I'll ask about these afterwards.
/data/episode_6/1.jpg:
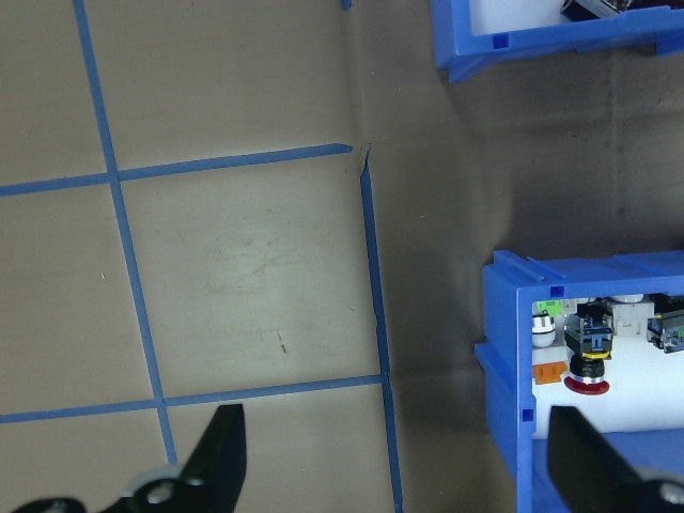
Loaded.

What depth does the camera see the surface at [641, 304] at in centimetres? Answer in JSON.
{"estimate_cm": 42.7}
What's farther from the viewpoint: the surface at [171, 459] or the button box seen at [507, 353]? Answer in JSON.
{"estimate": "surface at [171, 459]"}
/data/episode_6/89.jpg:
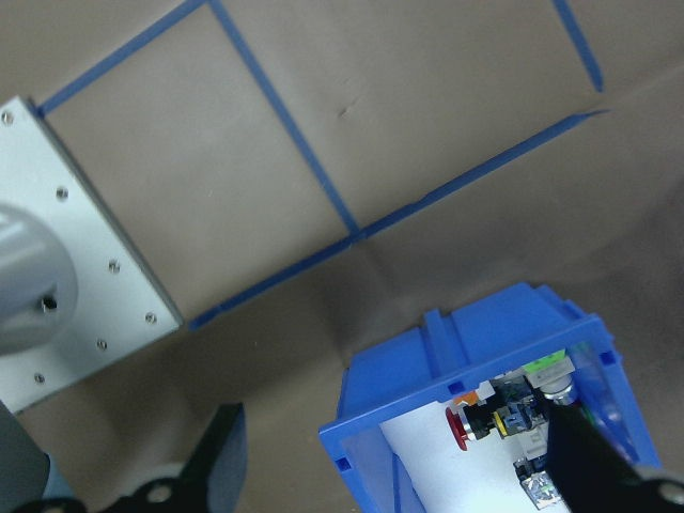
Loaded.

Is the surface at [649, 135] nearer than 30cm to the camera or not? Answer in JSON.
{"estimate": false}
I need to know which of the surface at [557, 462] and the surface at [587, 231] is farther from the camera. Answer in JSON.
{"estimate": "surface at [587, 231]"}
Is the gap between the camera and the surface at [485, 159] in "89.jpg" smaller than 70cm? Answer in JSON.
{"estimate": true}
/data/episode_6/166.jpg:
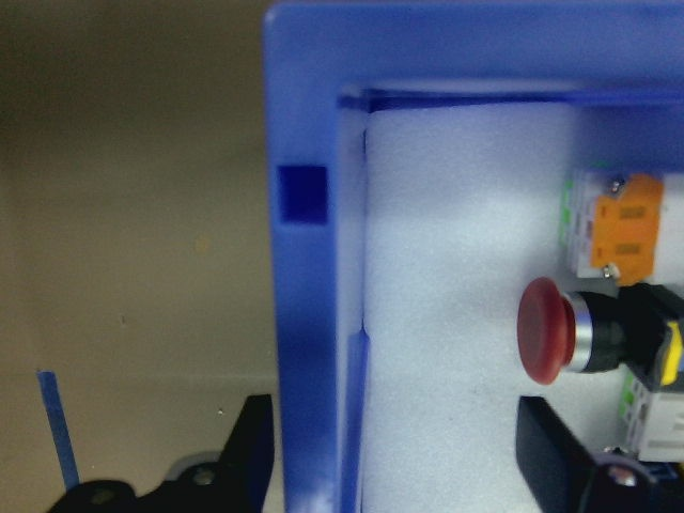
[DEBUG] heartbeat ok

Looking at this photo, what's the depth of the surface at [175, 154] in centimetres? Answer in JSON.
{"estimate_cm": 19.5}
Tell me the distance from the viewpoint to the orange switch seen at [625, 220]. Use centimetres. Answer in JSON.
{"estimate_cm": 15.9}
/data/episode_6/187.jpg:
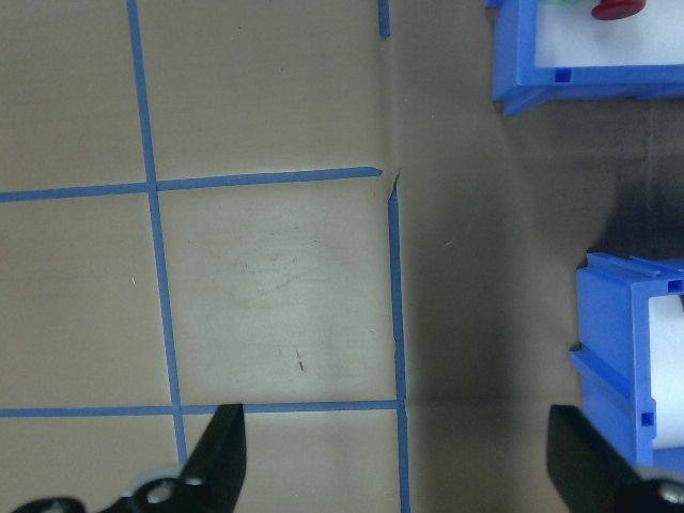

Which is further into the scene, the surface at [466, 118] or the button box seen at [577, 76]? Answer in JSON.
{"estimate": "surface at [466, 118]"}
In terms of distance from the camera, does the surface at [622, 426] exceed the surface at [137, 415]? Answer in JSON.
{"estimate": false}
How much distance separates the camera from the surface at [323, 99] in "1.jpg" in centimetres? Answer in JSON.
{"estimate_cm": 42.7}
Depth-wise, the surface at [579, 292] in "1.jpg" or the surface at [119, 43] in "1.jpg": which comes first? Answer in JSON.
{"estimate": "surface at [579, 292] in \"1.jpg\""}
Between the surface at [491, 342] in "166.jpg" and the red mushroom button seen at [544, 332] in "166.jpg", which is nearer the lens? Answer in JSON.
{"estimate": "red mushroom button seen at [544, 332] in \"166.jpg\""}
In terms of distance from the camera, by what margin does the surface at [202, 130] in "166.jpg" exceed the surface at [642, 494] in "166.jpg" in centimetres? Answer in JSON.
{"estimate_cm": 9.4}
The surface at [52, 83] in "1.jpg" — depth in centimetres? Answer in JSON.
{"estimate_cm": 42.4}
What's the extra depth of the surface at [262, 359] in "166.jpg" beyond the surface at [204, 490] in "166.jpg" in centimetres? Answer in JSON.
{"estimate_cm": 11.7}
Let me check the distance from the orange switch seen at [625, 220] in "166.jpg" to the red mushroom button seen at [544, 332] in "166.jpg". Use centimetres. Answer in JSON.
{"estimate_cm": 4.5}
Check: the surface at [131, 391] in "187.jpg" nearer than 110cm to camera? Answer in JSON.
{"estimate": true}
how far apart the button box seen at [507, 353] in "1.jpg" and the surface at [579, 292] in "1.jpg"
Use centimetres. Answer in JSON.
{"estimate_cm": 8.1}
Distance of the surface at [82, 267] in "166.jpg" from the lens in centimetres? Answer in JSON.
{"estimate_cm": 21.3}
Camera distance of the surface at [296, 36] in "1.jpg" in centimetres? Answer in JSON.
{"estimate_cm": 41.6}
